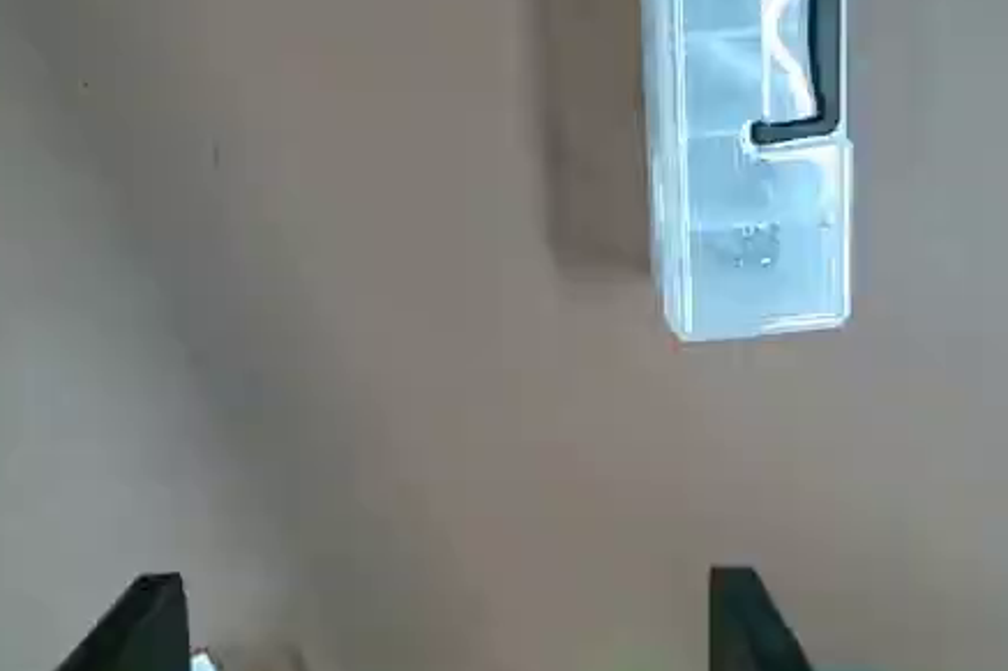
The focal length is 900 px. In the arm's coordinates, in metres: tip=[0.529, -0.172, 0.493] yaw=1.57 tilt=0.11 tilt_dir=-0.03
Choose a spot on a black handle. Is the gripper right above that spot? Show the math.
Black handle: at (822, 10)
Where the gripper would land: (497, 186)
Error right in the picture ≈ 0.180 m
Error up in the picture ≈ 0.113 m
Picture right, in the arm's axes = (cos(yaw), sin(yaw)) = (cos(1.57), sin(1.57)) = (0.001, 1.000)
Picture up, in the arm's axes = (-sin(yaw), cos(yaw)) = (-1.000, 0.001)
Move = error right × picture right + error up × picture up = 0.180 × (0.001, 1.000) + 0.113 × (-1.000, 0.001) = (-0.113, 0.180) m
New position = tip + move = (0.529, -0.172) + (-0.113, 0.180) = (0.416, 0.008) m
Length of the move = √((-0.113)² + 0.180²) = 0.213 m
Lined up (within 0.02 m)? 0.213 ≥ 0.02, so no
